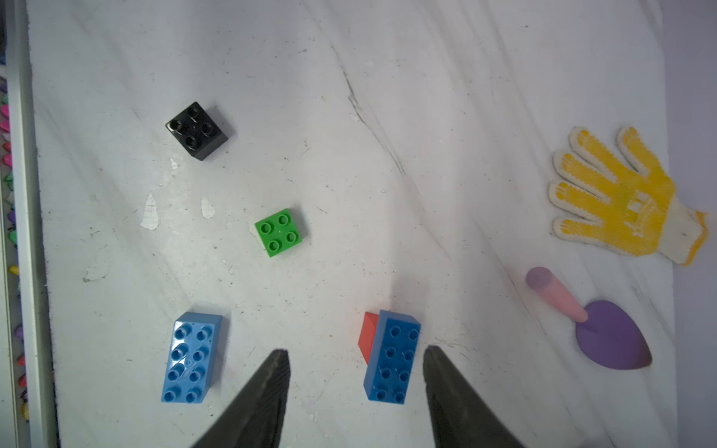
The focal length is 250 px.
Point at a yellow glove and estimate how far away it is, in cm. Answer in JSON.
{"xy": [621, 197], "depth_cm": 31.7}
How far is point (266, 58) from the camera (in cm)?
24.1
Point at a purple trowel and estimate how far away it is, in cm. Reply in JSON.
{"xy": [606, 329], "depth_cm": 31.2}
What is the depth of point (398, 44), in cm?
26.7
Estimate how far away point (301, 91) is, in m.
0.25
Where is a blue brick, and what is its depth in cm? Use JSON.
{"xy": [392, 356], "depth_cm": 20.4}
